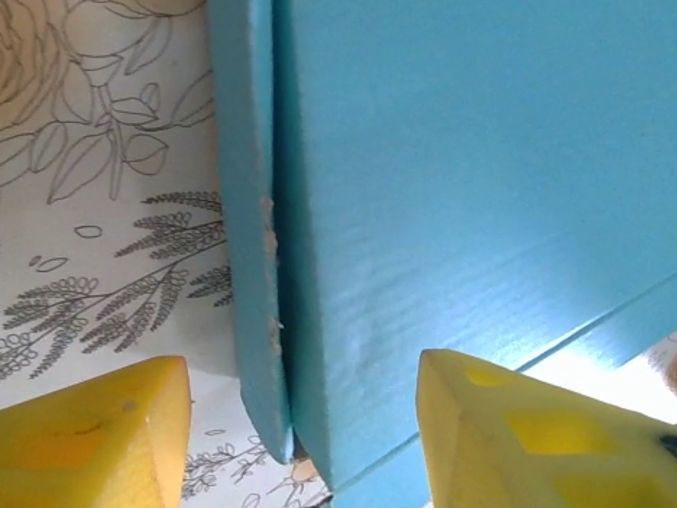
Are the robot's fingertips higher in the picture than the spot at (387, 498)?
Yes.
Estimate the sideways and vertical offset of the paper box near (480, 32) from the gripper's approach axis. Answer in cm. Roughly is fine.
You'd move 4 cm right and 5 cm up.
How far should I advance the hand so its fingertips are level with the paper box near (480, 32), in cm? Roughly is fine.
Close to 5 cm.
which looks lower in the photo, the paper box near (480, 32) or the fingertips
The fingertips are lower in the photo.
